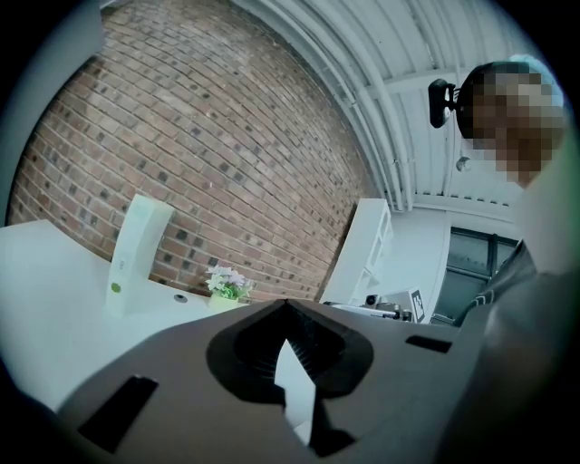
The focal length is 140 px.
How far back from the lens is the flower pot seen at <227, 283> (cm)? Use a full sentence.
The depth of the flower pot seen at <227, 283> is 52.2 cm.

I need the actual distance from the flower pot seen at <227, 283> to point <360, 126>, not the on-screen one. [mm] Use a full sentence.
In the real scene, the flower pot seen at <227, 283> and point <360, 126> are separated by 1827 mm, point to point.

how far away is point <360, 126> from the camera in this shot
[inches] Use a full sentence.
The range from the camera to point <360, 126> is 45.9 in.

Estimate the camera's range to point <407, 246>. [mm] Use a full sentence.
Point <407, 246> has a depth from the camera of 1723 mm.

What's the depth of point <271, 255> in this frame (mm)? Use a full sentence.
From the lens, point <271, 255> is about 810 mm away.

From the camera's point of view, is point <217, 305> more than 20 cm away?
yep

